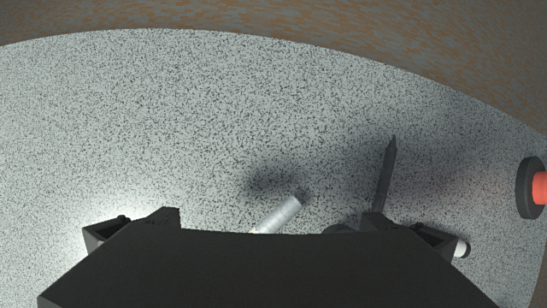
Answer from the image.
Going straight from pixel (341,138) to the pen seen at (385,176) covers 50 millimeters.
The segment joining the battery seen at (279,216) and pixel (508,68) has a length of 2361 millimeters.
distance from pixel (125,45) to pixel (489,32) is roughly 2429 millimeters
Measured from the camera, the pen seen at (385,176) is 189 millimeters away.
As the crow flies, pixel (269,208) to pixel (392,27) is 1466 millimeters.
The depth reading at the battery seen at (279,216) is 177 millimeters.
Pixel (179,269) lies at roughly 45 millimeters from the camera.
